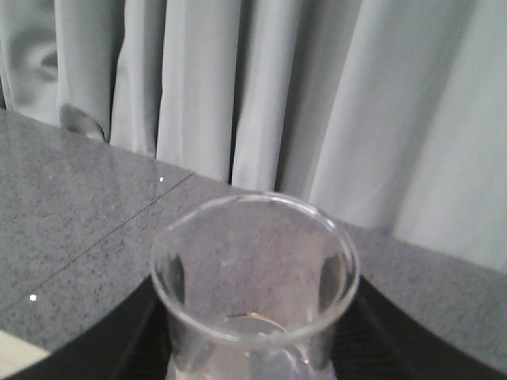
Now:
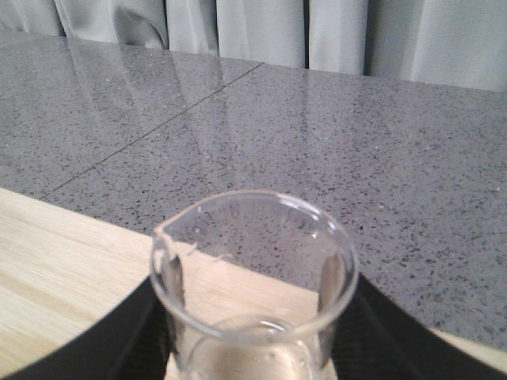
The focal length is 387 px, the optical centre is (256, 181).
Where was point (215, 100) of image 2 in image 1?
[150, 213]
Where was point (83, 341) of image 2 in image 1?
on the gripper
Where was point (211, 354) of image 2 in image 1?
moved
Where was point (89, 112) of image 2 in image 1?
[33, 217]
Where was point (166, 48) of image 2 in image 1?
[107, 141]
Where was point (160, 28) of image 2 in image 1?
[104, 125]
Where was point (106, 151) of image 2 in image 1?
[52, 267]
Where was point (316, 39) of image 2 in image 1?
[238, 164]
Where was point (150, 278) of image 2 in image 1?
on the gripper
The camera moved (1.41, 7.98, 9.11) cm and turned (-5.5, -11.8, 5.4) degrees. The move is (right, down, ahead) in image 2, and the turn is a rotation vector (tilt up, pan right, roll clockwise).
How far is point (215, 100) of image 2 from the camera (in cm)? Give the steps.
Same point in image 1: (150, 213)
Lens distortion: small
With the camera's turn undone = (150, 213) rotated by (5.5, 11.8, -5.4) degrees = (234, 181)
Disparity in y = 181 - 100 = 81 px
Pixels from centre = 181 - 181 = 0 px
Depth = (focal length × move down - pixels from centre × move ahead) / disparity = (387 × 7.98 - 0 × 9.11) / 81 = (3088.26 - 0) / 81 = 3088.26 / 81 = 38.1 cm
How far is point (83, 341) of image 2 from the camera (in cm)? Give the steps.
Same point in image 1: it moves with the camera, so can't triangulate
Estimated depth ≈ 7.3 cm
